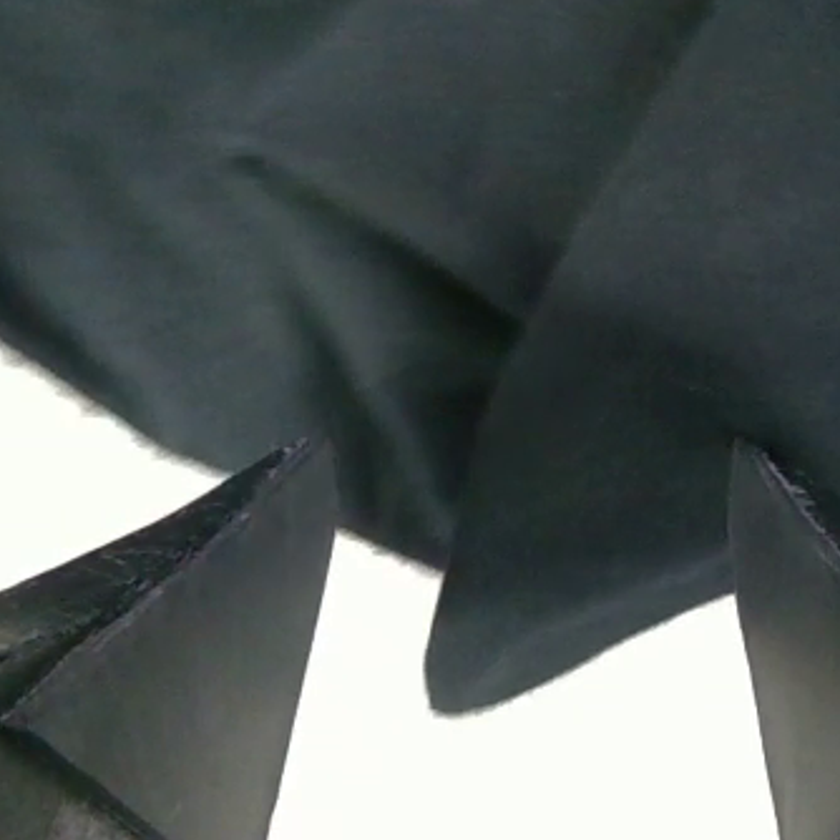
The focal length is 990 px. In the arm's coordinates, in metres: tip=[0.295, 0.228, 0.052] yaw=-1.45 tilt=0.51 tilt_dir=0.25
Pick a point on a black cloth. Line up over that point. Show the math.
Black cloth: at (524, 121)
Where the gripper would land: (530, 457)
Error right in the picture ≈ -0.002 m
Error up in the picture ≈ 0.048 m
Picture right, in the arm's axes = (cos(yaw), sin(yaw)) = (cos(-1.45), sin(-1.45)) = (0.121, -0.993)
Picture up, in the arm's axes = (-sin(yaw), cos(yaw)) = (0.993, 0.121)
Move = error right × picture right + error up × picture up = -0.002 × (0.121, -0.993) + 0.048 × (0.993, 0.121) = (0.047, 0.008) m
New position = tip + move = (0.295, 0.228) + (0.047, 0.008) = (0.342, 0.236) m
Distance to move = √(0.047² + 0.008²) = 0.048 m
Already lined up (within 0.02 m)? 0.048 ≥ 0.02, so no
